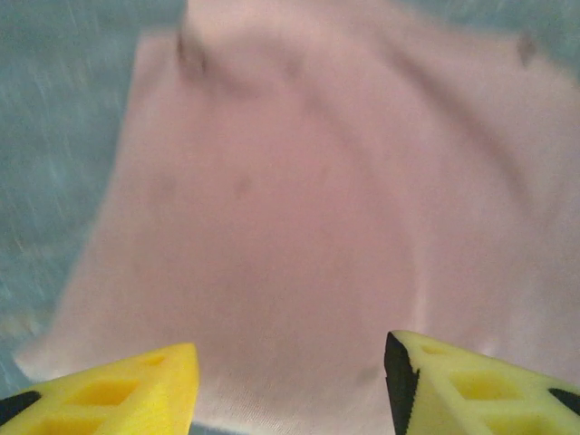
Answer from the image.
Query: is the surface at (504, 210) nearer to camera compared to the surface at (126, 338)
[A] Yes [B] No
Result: B
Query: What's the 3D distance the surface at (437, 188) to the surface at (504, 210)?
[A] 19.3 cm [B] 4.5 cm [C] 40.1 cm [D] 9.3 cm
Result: B
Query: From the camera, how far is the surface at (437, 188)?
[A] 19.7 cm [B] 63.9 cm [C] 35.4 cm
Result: A
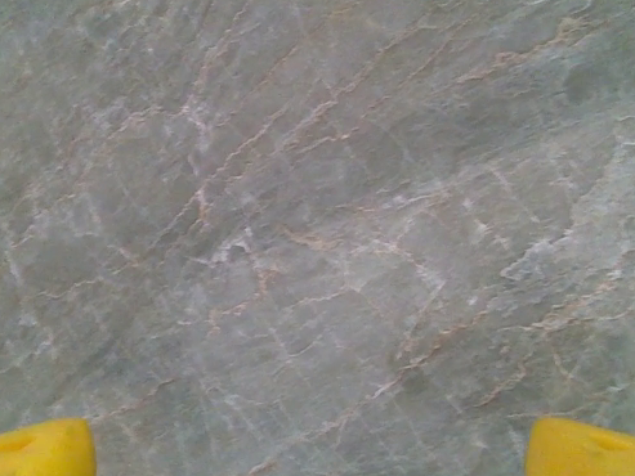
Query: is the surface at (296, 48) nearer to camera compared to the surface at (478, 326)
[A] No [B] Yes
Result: A
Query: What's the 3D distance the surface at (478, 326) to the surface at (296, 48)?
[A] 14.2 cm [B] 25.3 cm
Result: A
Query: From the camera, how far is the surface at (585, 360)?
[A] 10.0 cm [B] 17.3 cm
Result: B
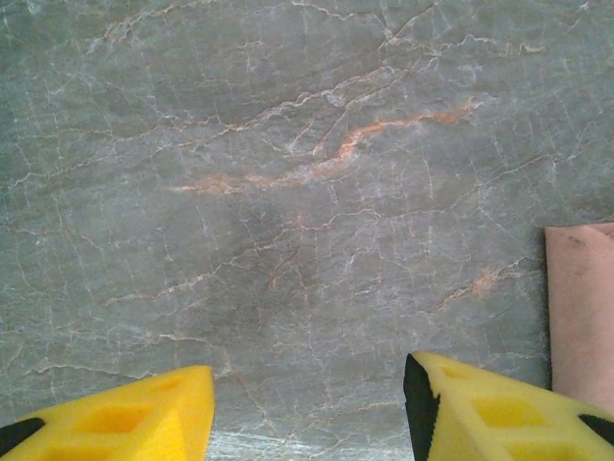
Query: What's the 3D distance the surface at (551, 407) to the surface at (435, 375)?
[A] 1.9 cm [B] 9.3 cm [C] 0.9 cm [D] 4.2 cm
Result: A
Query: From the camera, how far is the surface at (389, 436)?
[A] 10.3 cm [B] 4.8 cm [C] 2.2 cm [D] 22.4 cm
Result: D
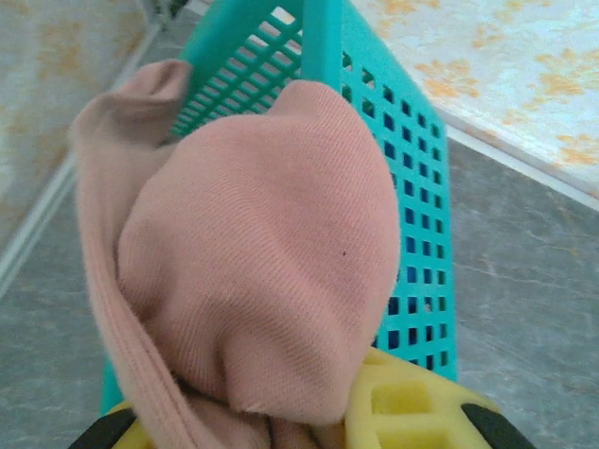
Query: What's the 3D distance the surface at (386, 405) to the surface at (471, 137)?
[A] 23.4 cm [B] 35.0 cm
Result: B
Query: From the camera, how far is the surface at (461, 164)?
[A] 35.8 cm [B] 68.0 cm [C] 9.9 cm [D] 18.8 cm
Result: A
